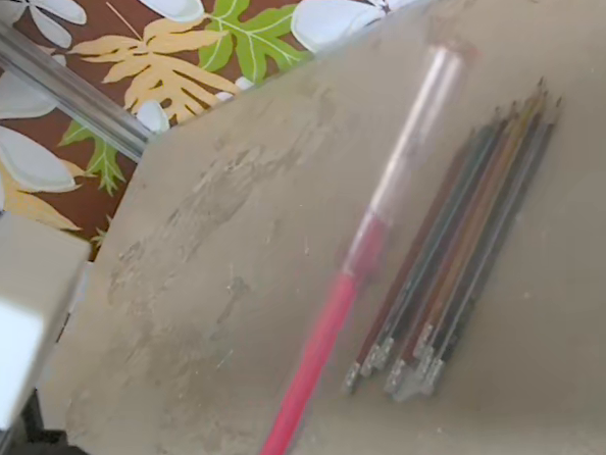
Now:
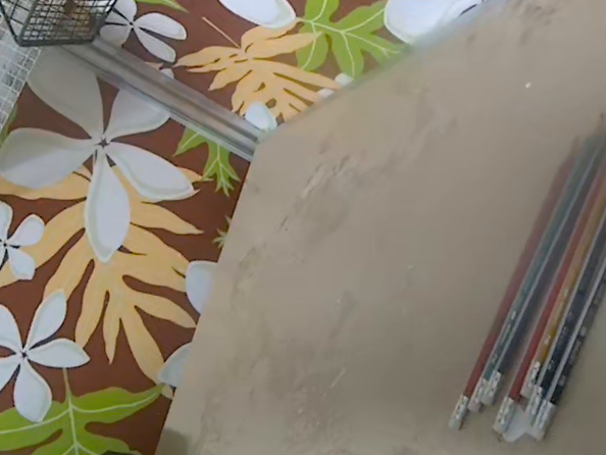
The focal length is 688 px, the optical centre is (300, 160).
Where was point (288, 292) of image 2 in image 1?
[173, 282]
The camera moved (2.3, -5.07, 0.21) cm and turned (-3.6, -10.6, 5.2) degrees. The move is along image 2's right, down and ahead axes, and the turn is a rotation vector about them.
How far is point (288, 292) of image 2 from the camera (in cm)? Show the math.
In image 1: (173, 282)
Lens distortion: small, but non-square pixels can throw off triangulation
Estimated depth ≈ 70.5 cm
